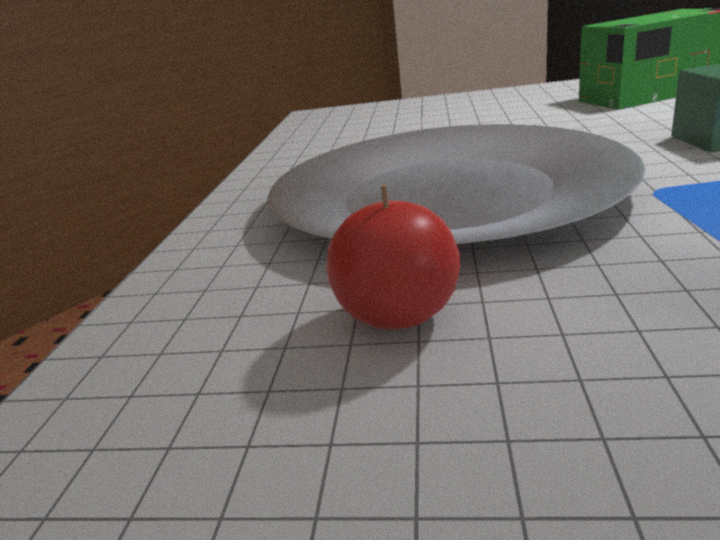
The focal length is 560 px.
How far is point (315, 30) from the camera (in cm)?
272.2
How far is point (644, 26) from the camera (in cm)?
54.3
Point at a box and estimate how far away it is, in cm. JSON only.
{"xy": [645, 56], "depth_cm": 55.7}
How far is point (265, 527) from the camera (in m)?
0.172
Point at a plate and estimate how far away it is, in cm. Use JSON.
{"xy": [464, 179], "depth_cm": 42.8}
